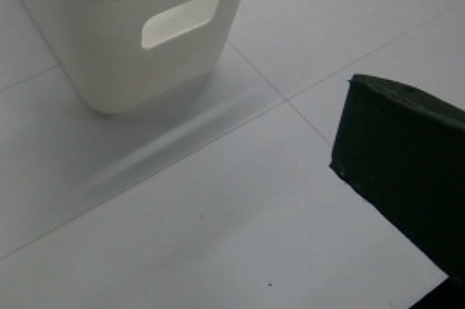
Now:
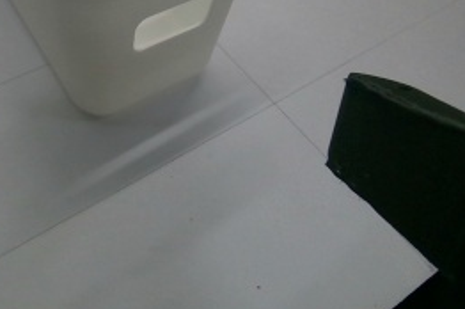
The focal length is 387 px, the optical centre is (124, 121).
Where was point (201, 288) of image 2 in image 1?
[211, 285]
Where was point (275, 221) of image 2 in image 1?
[287, 218]
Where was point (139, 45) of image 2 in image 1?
[147, 43]
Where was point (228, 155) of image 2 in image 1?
[239, 152]
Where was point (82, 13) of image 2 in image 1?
[89, 12]
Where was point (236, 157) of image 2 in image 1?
[248, 154]
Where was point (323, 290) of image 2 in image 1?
[337, 288]
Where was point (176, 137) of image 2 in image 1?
[187, 135]
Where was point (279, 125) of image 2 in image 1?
[291, 122]
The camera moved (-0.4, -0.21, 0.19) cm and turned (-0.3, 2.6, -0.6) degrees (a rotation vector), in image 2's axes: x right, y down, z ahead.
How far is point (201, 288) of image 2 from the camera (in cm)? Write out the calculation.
Match in image 1: (211, 285)
Lens distortion: small
Without the rotation = (211, 285) rotated by (0.3, -2.6, 0.6) degrees = (191, 282)
Parallax in x = 191 - 201 = -10 px
Pixels from centre = 191 - 124 = 67 px
Depth = (focal length · move right - pixels from centre · move ahead) / parallax = (387 · (-0.4) - 67 · 0.19) / (-10) = (-154.8 - 12.73) / (-10) = -167.53 / (-10) = 16.8 cm
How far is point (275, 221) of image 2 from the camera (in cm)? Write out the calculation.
Match in image 1: (287, 218)
Lens distortion: small
Without the rotation = (287, 218) rotated by (0.3, -2.6, 0.6) degrees = (266, 216)
Parallax in x = 266 - 275 = -9 px, too small to triangulate
Estimated depth ≈ 18.7 cm
